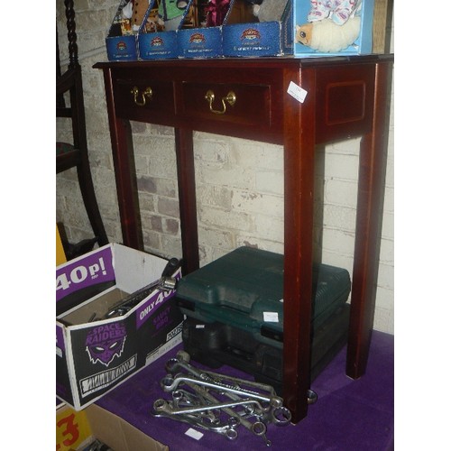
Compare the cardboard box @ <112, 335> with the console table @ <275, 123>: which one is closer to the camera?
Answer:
Comparing the cardboard box @ <112, 335> with the console table @ <275, 123>, the nearer to the camera is the console table.
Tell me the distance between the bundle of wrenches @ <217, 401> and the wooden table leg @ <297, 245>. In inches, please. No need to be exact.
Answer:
The bundle of wrenches @ <217, 401> and the wooden table leg @ <297, 245> sit about 17 in from each other.
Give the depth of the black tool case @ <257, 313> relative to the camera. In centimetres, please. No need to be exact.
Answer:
In this image, the depth of the black tool case @ <257, 313> is roughly 160 cm.
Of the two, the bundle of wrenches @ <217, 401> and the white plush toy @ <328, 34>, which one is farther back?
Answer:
As for the bundle of wrenches @ <217, 401> and the white plush toy @ <328, 34>, the farther away is the bundle of wrenches.
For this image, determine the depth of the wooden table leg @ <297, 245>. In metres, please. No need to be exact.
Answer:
Looking through the camera, the wooden table leg @ <297, 245> is about 1.43 m away.
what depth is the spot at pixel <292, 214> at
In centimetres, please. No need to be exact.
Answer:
The spot at pixel <292, 214> lies at roughly 141 cm from the camera.
